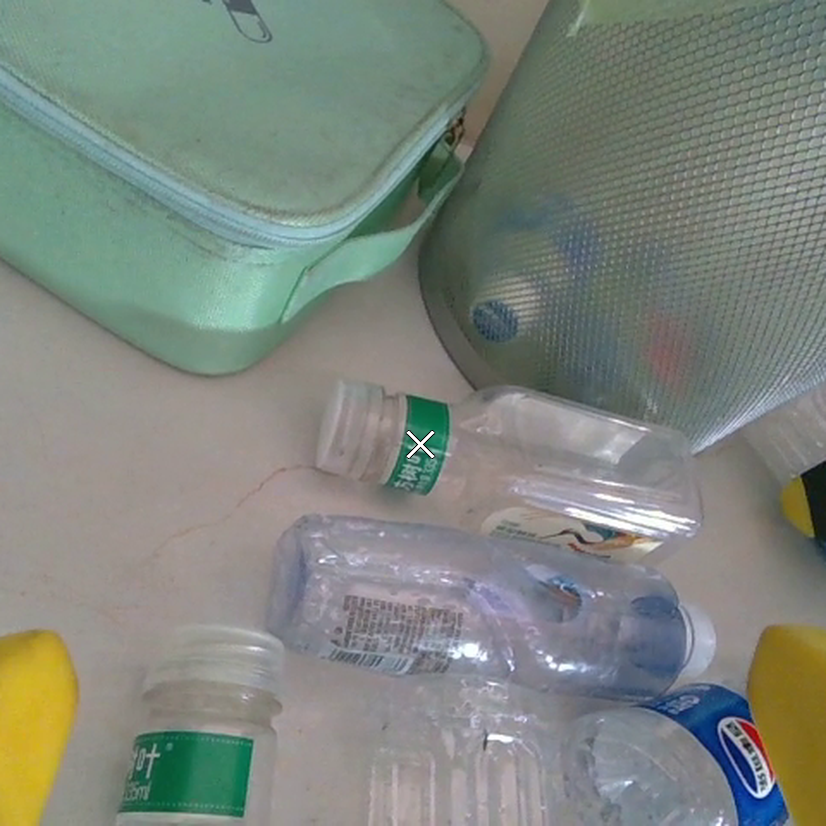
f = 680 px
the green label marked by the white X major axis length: 3.9 centimeters.
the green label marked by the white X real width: 1.7 centimeters.
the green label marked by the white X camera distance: 26.9 centimeters.
